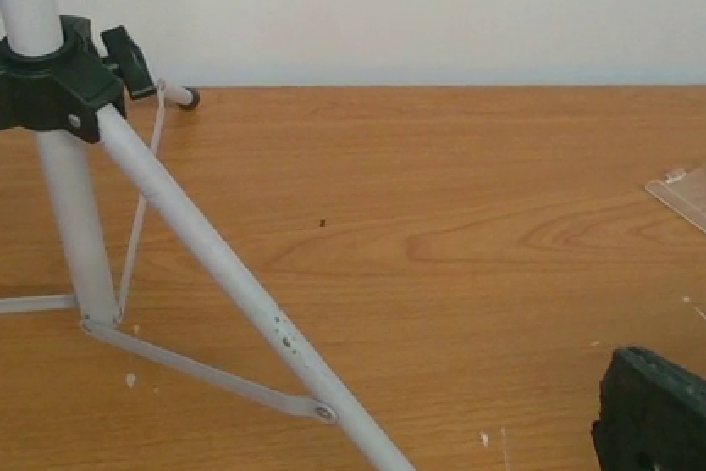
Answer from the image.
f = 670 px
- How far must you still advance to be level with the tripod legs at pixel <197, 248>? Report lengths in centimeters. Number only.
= 14.0
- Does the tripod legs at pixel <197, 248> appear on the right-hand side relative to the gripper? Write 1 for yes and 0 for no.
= 0
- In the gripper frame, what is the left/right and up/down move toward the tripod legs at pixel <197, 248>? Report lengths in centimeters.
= left by 3.3 / down by 6.8
